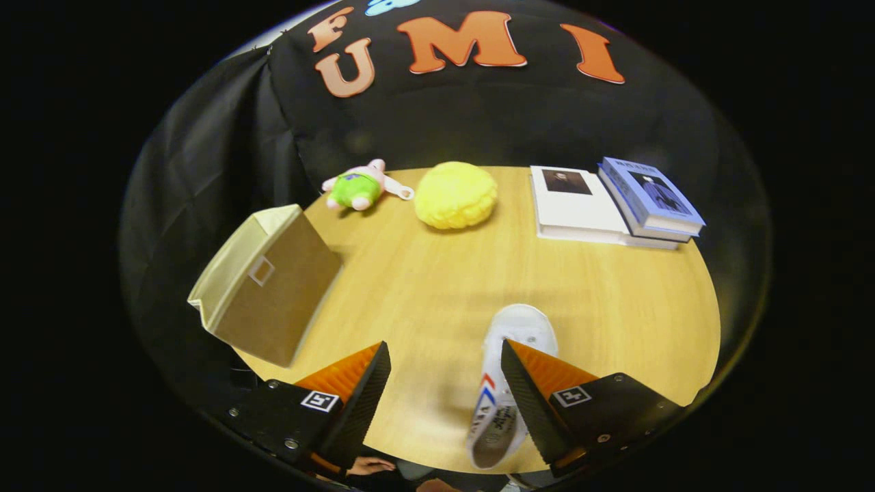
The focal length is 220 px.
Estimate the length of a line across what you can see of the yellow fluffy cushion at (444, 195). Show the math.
Actual size ≈ 14.6 cm
Edges: (415, 195), (496, 195)
Apparent size = 496 − 415 = 81 px
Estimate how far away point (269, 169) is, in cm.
75.4
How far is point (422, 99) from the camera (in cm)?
55.9
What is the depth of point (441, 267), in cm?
36.9
